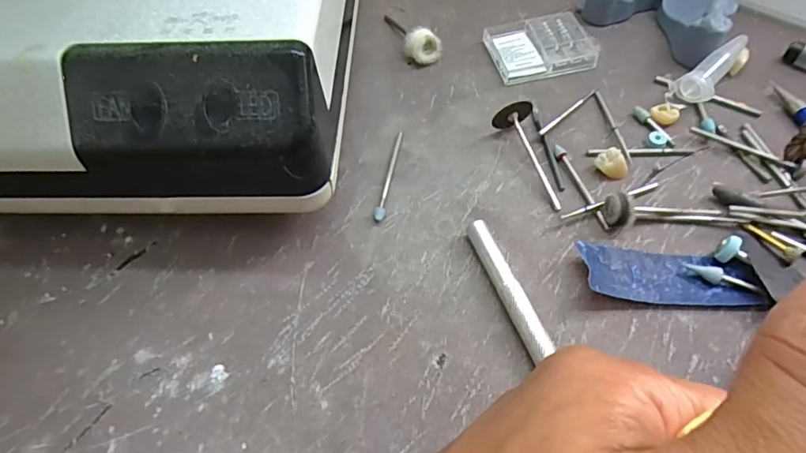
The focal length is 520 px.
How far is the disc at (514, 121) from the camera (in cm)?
20.2
